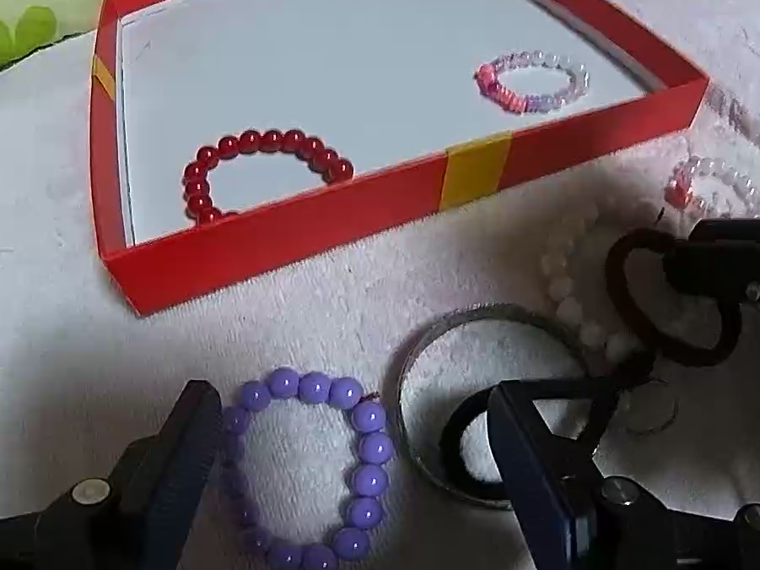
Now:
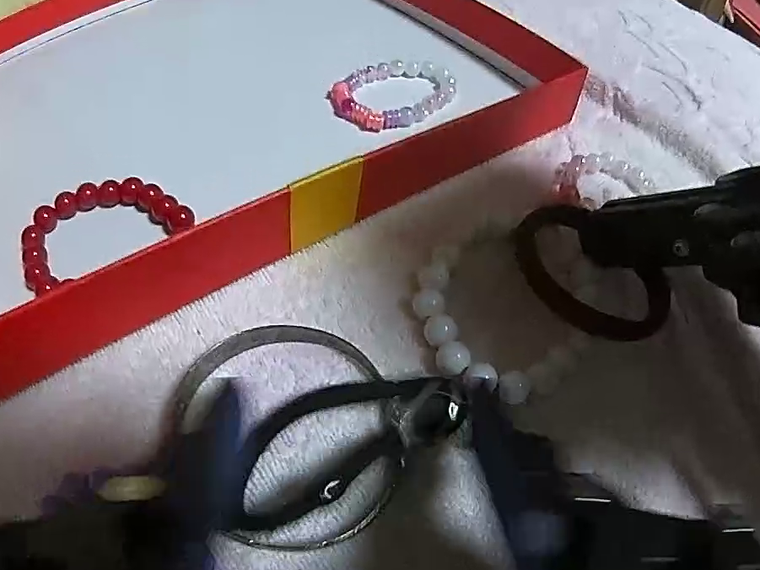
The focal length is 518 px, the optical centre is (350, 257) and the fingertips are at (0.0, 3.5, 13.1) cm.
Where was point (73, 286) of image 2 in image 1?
[235, 219]
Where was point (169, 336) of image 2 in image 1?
[322, 271]
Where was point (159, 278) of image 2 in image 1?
[317, 220]
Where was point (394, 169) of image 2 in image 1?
[535, 149]
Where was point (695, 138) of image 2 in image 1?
out of view
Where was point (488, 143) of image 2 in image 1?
[617, 136]
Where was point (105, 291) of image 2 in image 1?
[264, 226]
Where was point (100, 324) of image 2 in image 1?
[258, 254]
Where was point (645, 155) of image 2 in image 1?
[754, 166]
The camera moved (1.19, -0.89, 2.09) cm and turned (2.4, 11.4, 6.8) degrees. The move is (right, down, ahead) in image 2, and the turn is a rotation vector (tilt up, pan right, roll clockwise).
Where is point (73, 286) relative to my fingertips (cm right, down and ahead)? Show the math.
Same point in image 1: (235, 219)
Lens distortion: too large to triangulate
Estimated depth ≈ 12.2 cm
Right of the camera ≈ -7.3 cm
Down from the camera ≈ 0.8 cm
Offset = (right, down, depth) − fingertips = (-7.3, 0.8, 12.2) − (0.0, 3.5, 13.1) = (-7.3, -2.7, -0.9) cm
Between the fingers? no
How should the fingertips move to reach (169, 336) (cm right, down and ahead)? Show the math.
Same point in image 1: (322, 271)
Lens distortion: too large to triangulate
Estimated depth ≈ 14.9 cm
Right of the camera ≈ -5.5 cm
Down from the camera ≈ 2.4 cm
Offset = (right, down, depth) − fingertips = (-5.5, 2.4, 14.9) − (0.0, 3.5, 13.1) = (-5.5, -1.1, 1.8) cm
Between the fingers? no
